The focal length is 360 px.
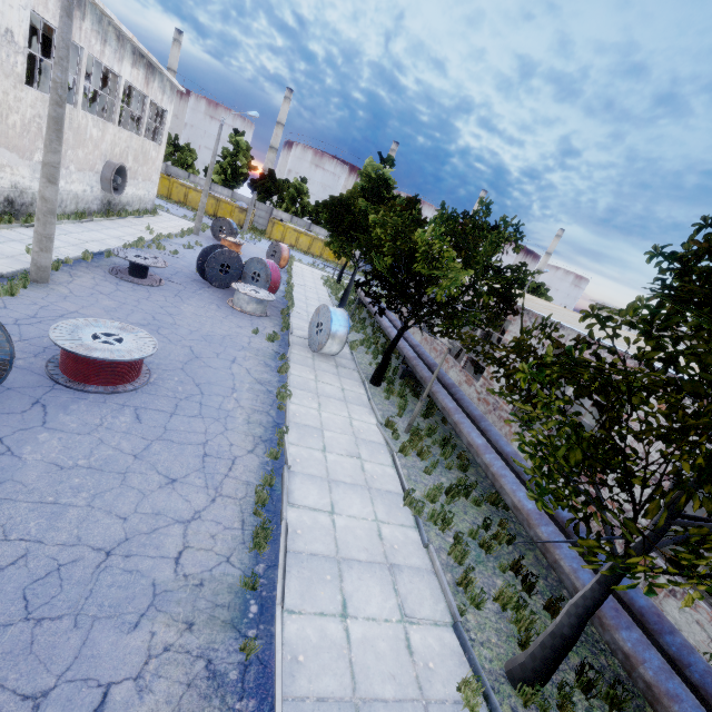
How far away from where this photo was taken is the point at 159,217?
30.5 meters

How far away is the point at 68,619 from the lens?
4152mm

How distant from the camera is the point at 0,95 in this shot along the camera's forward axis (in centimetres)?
1326

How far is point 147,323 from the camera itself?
1174 cm

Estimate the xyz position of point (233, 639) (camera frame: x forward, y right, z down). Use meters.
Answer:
(4.60, -1.59, 3.66)

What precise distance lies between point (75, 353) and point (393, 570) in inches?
300

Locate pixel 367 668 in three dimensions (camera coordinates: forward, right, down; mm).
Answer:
(4895, 161, 4290)

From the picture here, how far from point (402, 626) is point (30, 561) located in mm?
5258

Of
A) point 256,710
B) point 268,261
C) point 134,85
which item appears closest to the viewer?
point 256,710

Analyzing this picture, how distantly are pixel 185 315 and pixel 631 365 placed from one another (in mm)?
14795

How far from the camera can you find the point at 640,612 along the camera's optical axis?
6.34 meters

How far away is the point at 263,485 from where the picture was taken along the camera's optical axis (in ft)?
22.3

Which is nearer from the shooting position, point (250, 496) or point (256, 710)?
point (256, 710)

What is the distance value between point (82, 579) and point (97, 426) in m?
3.20

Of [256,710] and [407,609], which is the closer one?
[256,710]

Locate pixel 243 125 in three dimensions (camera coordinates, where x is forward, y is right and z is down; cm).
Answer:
(7375, -2339, -4782)

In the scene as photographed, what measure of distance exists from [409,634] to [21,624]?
5.02 meters

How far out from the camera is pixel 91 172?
67.2 ft

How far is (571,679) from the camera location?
5922 millimetres

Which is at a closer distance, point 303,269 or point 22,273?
point 22,273

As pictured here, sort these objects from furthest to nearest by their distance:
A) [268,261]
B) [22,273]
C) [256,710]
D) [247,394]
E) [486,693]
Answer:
[268,261], [22,273], [247,394], [486,693], [256,710]

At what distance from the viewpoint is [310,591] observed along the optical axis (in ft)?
18.3

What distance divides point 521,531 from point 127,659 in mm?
8637
